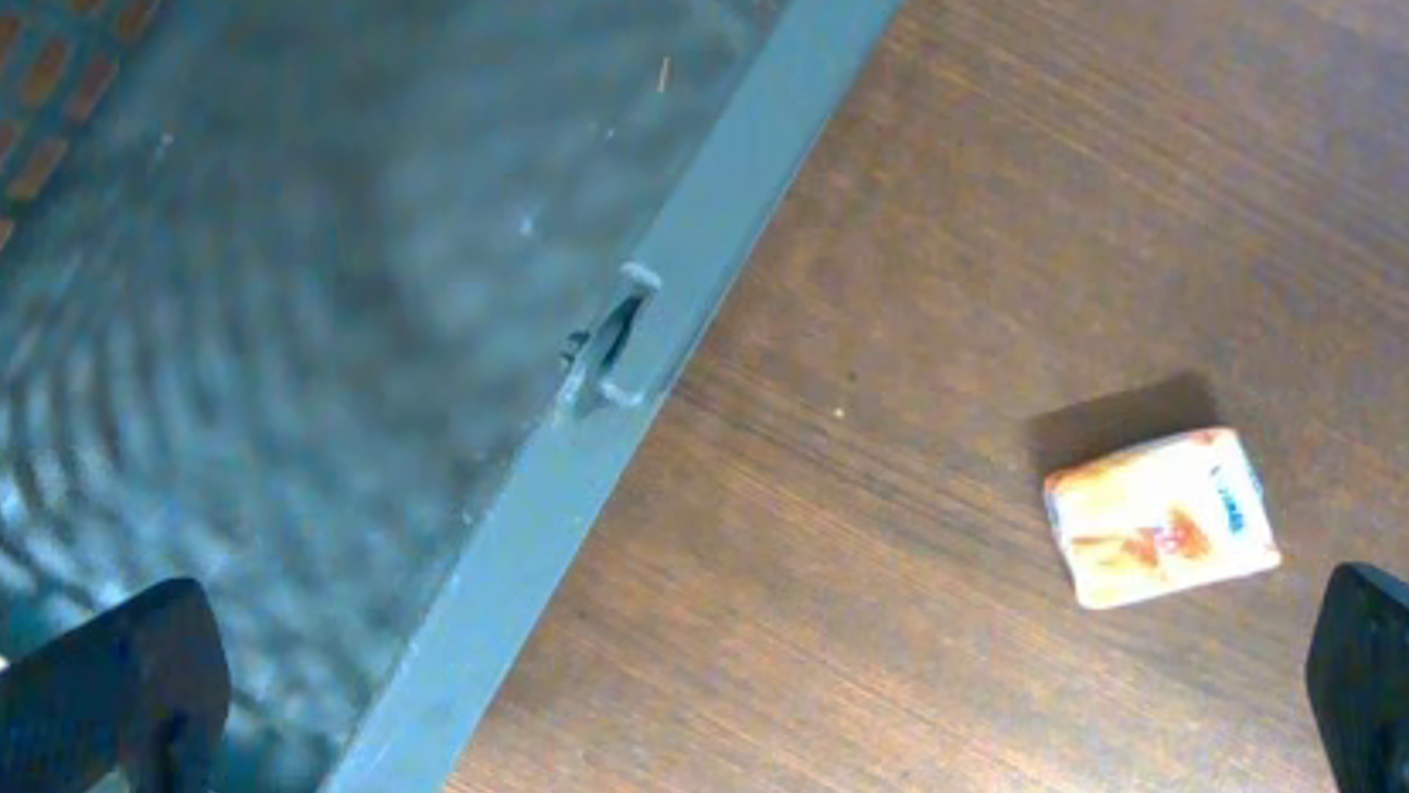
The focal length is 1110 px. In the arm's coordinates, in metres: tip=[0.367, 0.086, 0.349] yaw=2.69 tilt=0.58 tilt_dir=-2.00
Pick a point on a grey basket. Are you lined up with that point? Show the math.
Grey basket: at (222, 311)
Where the gripper would land: (789, 439)
Gap right in the picture ≈ -0.226 m
Gap up in the picture ≈ 0.049 m
Picture right, in the arm's axes = (cos(yaw), sin(yaw)) = (cos(2.69), sin(2.69)) = (-0.900, 0.436)
Picture up, in the arm's axes = (-sin(yaw), cos(yaw)) = (-0.436, -0.900)
Move = gap right × picture right + gap up × picture up = -0.226 × (-0.900, 0.436) + 0.049 × (-0.436, -0.900) = (0.182, -0.143) m
Target = tip + move = (0.367, 0.086) + (0.182, -0.143) = (0.549, -0.057) m
Distance to move = √(0.182² + (-0.143)²) = 0.231 m
Lined up (within 0.02 m)? 0.231 ≥ 0.02, so no
